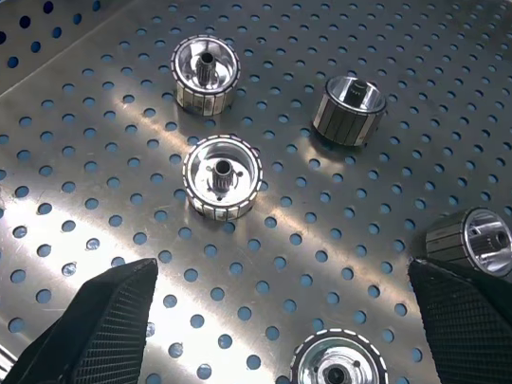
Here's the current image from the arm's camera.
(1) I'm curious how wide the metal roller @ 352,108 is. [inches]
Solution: Just about 1.4 inches.
